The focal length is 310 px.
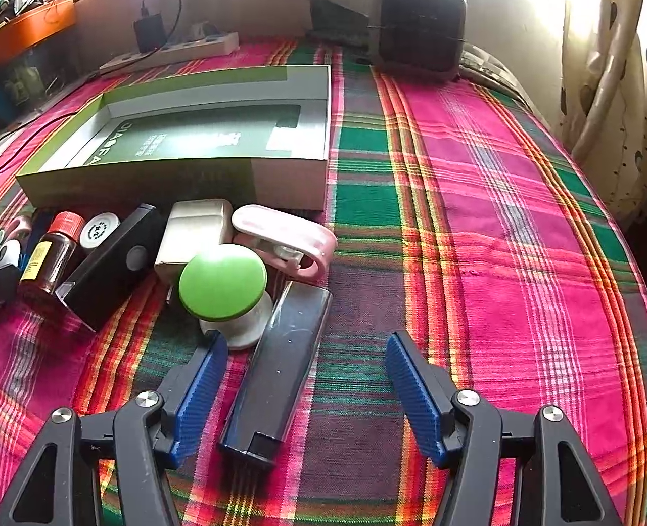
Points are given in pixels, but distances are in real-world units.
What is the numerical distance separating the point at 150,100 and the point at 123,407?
0.30 m

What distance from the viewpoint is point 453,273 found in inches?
5.92

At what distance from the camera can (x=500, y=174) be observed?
210 millimetres

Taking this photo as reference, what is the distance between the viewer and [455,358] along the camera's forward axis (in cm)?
12.2

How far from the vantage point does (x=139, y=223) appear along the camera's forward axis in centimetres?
12.9

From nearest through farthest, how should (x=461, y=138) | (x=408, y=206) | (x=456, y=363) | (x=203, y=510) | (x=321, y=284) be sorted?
(x=203, y=510) → (x=456, y=363) → (x=321, y=284) → (x=408, y=206) → (x=461, y=138)

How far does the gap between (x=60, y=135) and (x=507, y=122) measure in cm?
45.6

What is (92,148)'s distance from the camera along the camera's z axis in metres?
0.22

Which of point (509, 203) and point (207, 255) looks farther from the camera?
point (509, 203)

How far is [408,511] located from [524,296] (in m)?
0.12

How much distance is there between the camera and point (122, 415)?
0.199ft

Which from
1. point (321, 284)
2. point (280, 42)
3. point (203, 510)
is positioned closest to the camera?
point (203, 510)

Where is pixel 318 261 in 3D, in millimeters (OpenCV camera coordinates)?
(-2, -1, 131)

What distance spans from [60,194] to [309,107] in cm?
21.4

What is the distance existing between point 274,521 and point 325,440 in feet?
0.12

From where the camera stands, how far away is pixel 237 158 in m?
0.14

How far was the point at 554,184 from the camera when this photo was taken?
0.21 meters

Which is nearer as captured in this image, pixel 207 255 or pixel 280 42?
pixel 207 255

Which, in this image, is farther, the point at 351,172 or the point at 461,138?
the point at 461,138

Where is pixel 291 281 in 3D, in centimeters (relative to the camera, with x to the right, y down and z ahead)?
(-1.4, 0.8, 13.7)

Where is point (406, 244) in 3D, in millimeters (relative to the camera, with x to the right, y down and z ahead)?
(44, -10, 159)

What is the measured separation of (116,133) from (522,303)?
35.0 cm

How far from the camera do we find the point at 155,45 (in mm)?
379
